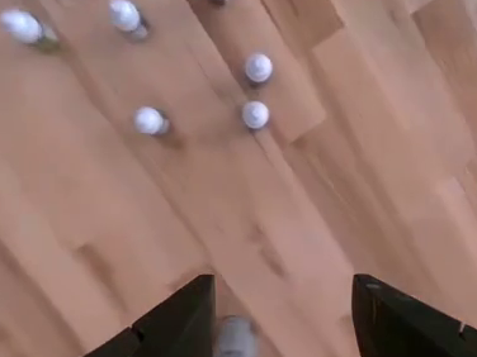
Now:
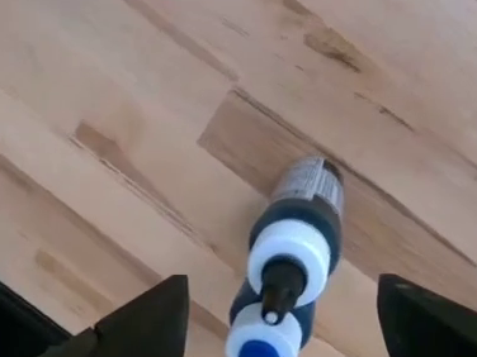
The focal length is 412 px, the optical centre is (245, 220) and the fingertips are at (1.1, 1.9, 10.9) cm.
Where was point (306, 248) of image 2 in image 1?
out of view
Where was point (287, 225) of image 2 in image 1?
out of view
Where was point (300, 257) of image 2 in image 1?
out of view
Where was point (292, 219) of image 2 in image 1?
out of view
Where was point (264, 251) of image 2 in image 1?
out of view
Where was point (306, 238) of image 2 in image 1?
out of view
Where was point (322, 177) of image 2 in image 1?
[250, 341]
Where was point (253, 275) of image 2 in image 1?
out of view
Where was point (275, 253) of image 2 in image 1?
out of view
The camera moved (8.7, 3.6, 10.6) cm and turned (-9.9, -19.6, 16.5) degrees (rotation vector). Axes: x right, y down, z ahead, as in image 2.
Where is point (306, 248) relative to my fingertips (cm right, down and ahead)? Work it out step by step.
Same point in image 1: out of view, so can't triangulate
Estimated depth ≈ 13.3 cm
Right of the camera = (x - centre x) · depth / focal length = (306 - 245) · 13.3 / 412 = 2.0 cm
Down from the camera = (y - centre y) · depth / focal length = (248 - 220) · 13.3 / 412 = 0.9 cm
From the fingertips = (right, down, depth) - fingertips = (2.0, 0.9, 13.3) - (1.1, 1.9, 10.9) = (0.9, -1.0, 2.4) cm
Between the fingers? no
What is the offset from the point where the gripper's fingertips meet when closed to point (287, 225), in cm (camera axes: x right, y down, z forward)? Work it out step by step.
Same point in image 1: out of view, so can't triangulate
Estimated depth ≈ 14.1 cm
Right of the camera = (x - centre x) · depth / focal length = (287 - 245) · 14.1 / 412 = 1.4 cm
Down from the camera = (y - centre y) · depth / focal length = (225 - 220) · 14.1 / 412 = 0.2 cm
From the fingertips = (right, down, depth) - fingertips = (1.4, 0.2, 14.1) - (1.1, 1.9, 10.9) = (0.3, -1.7, 3.2) cm
Between the fingers? no
